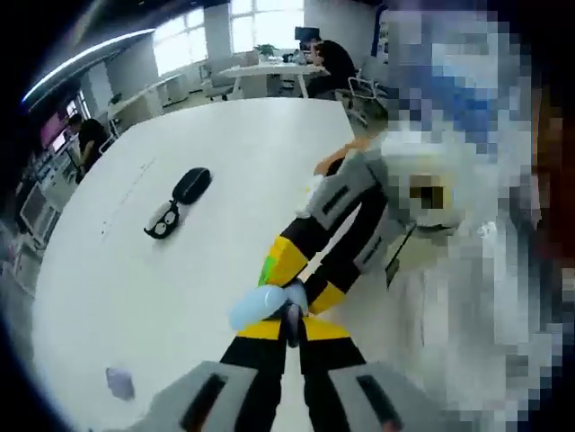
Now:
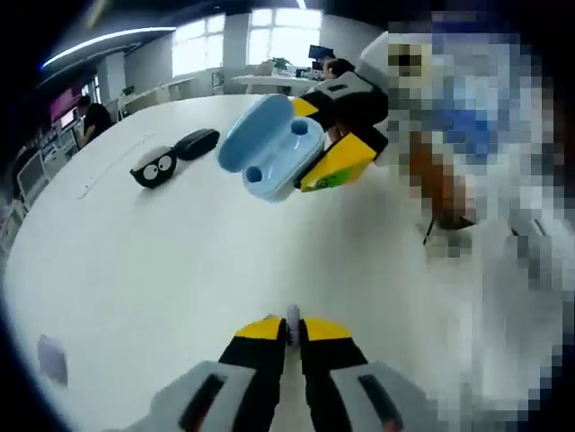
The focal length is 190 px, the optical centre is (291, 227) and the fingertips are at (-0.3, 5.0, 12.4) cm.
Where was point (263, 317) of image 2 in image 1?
[265, 318]
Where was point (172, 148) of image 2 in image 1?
[172, 201]
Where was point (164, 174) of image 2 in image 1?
[171, 225]
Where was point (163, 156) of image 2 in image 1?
[167, 212]
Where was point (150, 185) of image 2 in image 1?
[161, 237]
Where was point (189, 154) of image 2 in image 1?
[187, 199]
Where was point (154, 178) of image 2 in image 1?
[163, 232]
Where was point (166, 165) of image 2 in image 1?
[171, 219]
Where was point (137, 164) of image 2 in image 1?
[148, 224]
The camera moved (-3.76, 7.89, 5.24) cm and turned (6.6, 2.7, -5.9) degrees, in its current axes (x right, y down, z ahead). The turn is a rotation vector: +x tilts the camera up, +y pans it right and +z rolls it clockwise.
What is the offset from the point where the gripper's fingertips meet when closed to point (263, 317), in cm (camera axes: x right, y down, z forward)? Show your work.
In image 1: (265, 318)
Lens distortion: too large to triangulate
Depth by eye ≈ 12.8 cm
Right of the camera ≈ -2.1 cm
Down from the camera ≈ 6.6 cm
From the fingertips = (right, down, depth) − fingertips = (-2.1, 6.6, 12.8) − (-0.3, 5.0, 12.4) = (-1.8, 1.6, 0.4) cm
Between the fingers? maybe
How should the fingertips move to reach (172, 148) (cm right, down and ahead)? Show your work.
In image 1: (172, 201)
Lens distortion: too large to triangulate
Depth by eye ≈ 21.0 cm
Right of the camera ≈ -16.8 cm
Down from the camera ≈ -11.2 cm
From the fingertips = (right, down, depth) − fingertips = (-16.8, -11.2, 21.0) − (-0.3, 5.0, 12.4) = (-16.5, -16.2, 8.6) cm
Between the fingers? no
